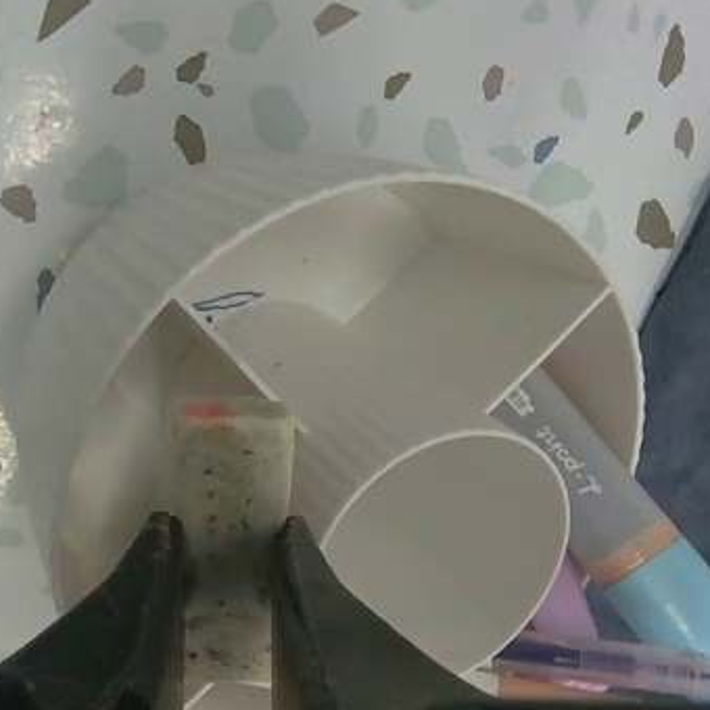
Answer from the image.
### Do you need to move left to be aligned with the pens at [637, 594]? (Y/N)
N

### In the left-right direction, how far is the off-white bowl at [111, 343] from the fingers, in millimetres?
left: 22

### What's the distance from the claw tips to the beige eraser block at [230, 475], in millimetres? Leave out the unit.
19

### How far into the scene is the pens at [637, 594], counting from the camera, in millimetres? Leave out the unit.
196

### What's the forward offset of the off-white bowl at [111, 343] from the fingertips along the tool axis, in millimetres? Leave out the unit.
30

